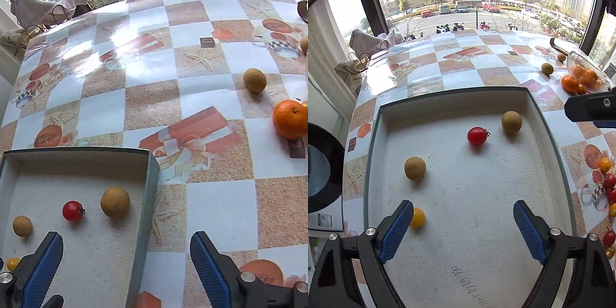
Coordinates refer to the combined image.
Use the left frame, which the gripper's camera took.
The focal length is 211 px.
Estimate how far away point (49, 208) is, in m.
0.238
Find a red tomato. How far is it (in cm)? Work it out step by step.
Position in the image: (73, 210)
Edges: (73, 200), (73, 222)
Size in pixels = 222 - 200 = 22 px
Actual size ~ 2.3 cm
Distance = focal length * actual size / size in pixels = 211 * 2.3 / 22 = 22.1 cm
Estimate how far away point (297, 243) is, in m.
0.135
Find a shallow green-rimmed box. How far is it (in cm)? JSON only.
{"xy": [152, 187], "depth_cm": 18.1}
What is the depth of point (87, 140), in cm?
24.7
